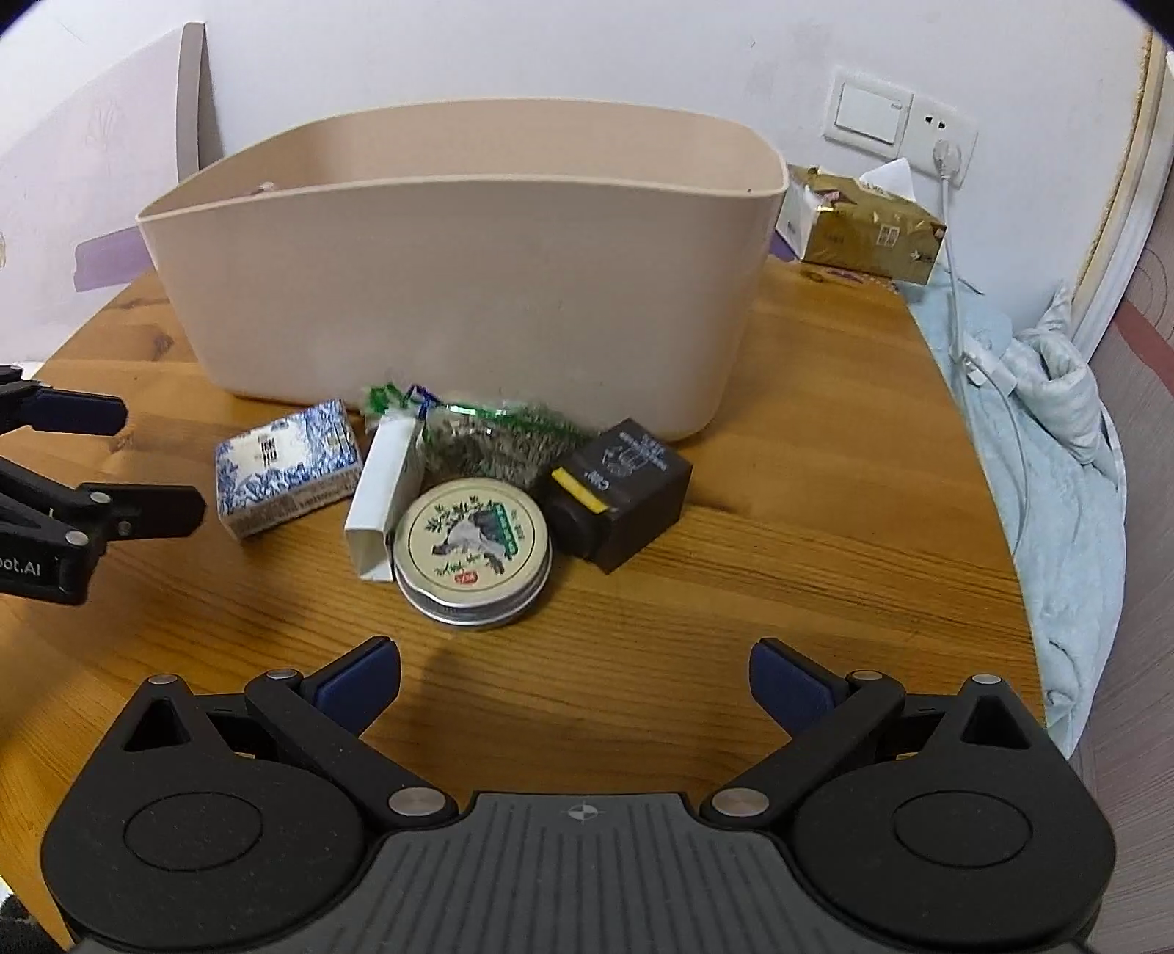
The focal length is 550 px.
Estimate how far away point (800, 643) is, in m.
0.182
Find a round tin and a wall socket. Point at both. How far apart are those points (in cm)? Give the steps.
Round tin: at (470, 551), depth ≈ 17.7 cm
Wall socket: at (935, 120), depth ≈ 37.5 cm
Offset in the image plane ≈ 59.7 cm
Depth offset = 37.5 − 17.7 = 19.8 cm
Total distance = √(offset in the image plane² + depth offset²) = √(59.7² + 19.8²) = 62.9 cm
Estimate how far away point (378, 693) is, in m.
0.111
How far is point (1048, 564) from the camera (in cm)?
30.0
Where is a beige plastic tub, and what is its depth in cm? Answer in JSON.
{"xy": [572, 256], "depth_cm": 15.9}
